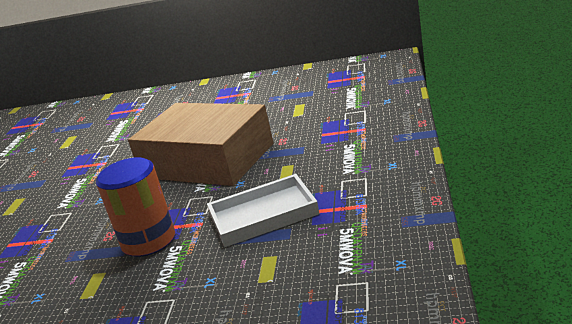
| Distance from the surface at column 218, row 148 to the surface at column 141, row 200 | 16.6 centimeters |
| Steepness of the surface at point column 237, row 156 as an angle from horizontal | 90° |
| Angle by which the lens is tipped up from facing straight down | 62° |
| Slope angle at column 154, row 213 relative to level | 90° |
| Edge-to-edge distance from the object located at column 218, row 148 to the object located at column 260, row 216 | 5.8 centimeters |
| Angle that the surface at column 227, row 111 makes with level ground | 0° |
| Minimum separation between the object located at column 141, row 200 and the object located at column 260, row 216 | 5.1 centimeters |
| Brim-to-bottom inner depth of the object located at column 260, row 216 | 1.5 centimeters |
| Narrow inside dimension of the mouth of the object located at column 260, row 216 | 7.6 centimeters |
